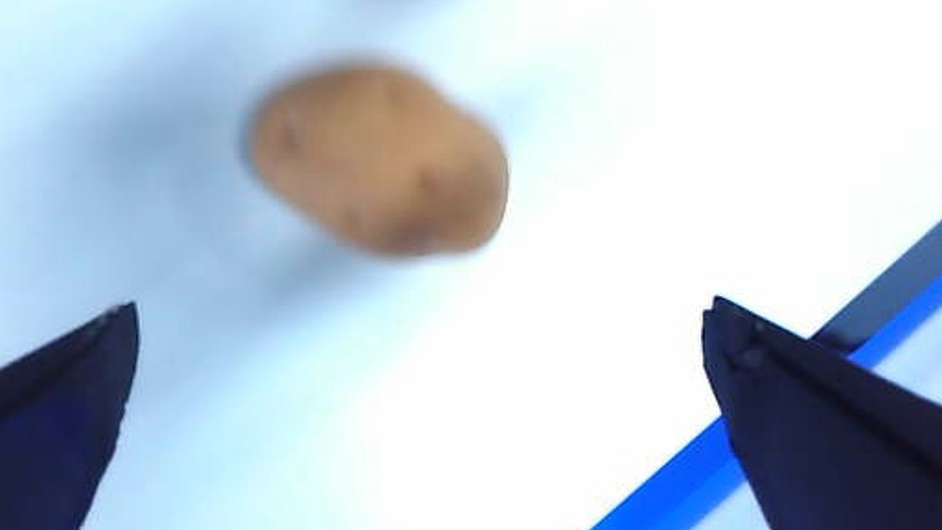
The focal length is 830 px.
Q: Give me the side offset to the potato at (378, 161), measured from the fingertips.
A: Left 14 millimetres
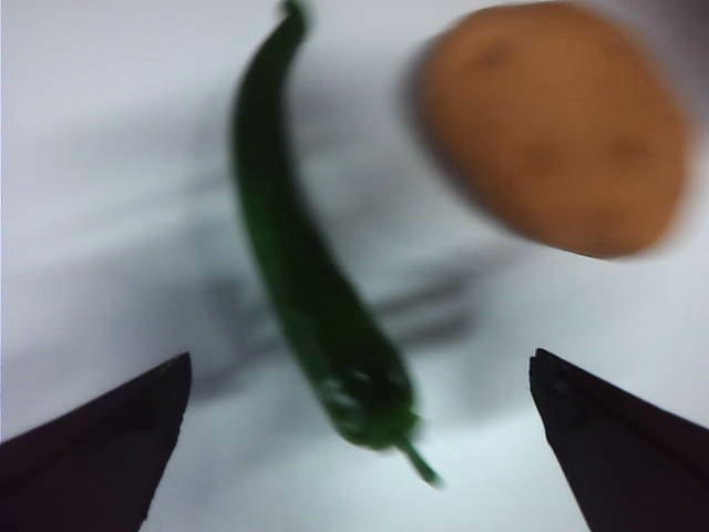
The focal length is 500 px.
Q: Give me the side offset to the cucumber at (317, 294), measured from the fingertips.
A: Left 15 millimetres
